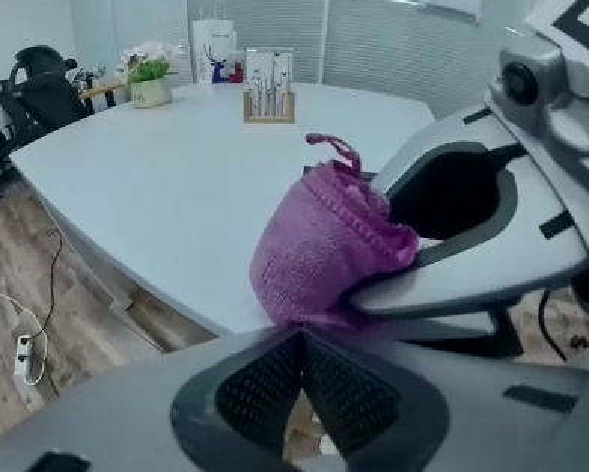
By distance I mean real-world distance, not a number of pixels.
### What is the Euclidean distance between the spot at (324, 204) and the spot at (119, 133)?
~52.0 cm

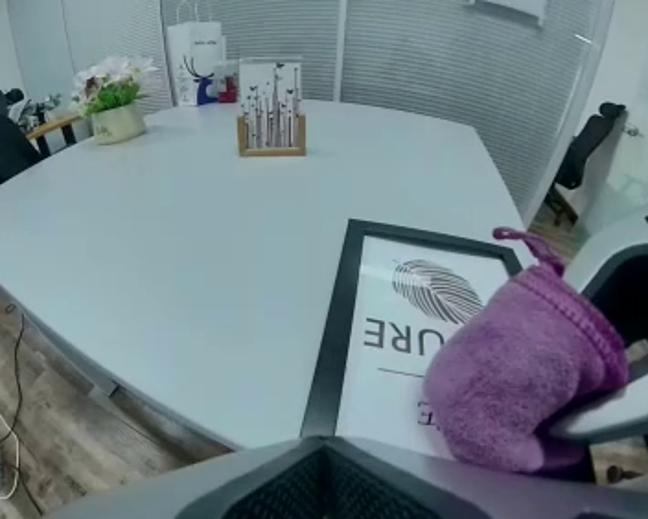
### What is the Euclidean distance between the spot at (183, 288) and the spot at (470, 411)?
~19.0 cm

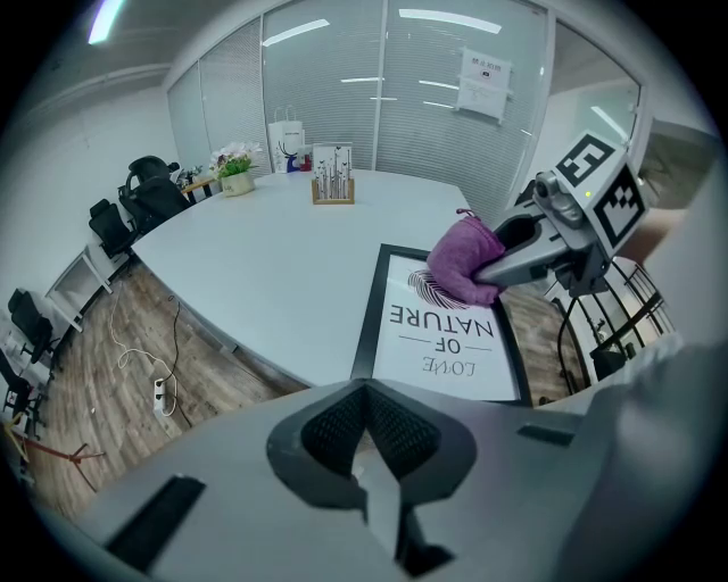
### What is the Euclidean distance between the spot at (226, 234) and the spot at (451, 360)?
~41.6 cm

